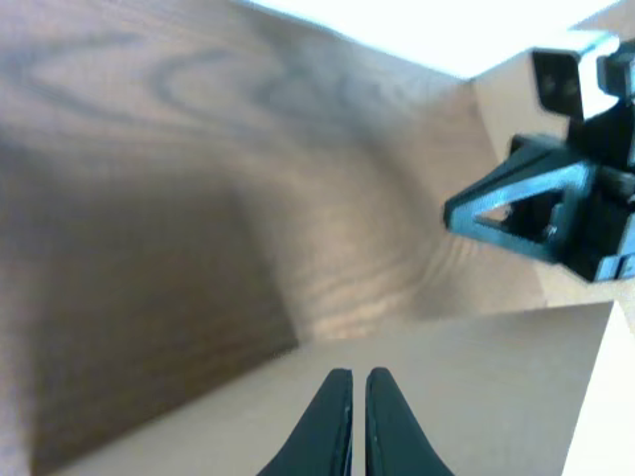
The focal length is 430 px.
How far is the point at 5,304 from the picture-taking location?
0.753ft

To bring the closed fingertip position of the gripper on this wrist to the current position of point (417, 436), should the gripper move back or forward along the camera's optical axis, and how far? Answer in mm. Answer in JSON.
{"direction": "back", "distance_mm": 32}

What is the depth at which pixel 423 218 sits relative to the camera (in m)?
0.601

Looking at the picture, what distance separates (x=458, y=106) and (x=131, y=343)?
30.84 inches

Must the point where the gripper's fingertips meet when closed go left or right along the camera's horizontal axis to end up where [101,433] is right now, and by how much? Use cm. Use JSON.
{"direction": "left", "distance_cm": 12.5}

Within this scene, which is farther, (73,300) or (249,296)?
(249,296)

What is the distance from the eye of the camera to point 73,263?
257 mm

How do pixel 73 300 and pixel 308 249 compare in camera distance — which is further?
pixel 308 249

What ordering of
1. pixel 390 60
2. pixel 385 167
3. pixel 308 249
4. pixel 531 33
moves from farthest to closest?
pixel 531 33, pixel 390 60, pixel 385 167, pixel 308 249

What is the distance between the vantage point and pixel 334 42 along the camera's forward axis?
1.796 feet

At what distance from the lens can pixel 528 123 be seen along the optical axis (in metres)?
0.923

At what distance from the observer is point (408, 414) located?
0.230 feet

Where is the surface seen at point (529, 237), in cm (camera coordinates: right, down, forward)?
(12.8, 0.0, 24.8)

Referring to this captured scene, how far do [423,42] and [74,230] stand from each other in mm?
634

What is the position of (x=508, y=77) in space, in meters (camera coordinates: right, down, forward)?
(0.435, -0.366, 0.938)

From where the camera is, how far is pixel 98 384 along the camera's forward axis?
0.249m

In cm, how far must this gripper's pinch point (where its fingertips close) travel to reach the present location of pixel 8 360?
20.6

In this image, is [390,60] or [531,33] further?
[531,33]

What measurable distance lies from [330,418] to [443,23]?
743mm

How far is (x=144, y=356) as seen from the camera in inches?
10.65

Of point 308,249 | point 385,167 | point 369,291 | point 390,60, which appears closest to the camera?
point 308,249

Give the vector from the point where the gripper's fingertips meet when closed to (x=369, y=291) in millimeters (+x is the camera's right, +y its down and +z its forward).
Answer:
(48, 23, 361)

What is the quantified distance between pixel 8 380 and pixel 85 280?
6.0cm

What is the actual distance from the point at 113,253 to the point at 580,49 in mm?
290

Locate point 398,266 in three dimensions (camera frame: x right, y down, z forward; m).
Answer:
(0.099, 0.034, 0.513)

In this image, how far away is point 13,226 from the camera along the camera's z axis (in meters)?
0.241

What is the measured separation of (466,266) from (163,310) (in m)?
0.504
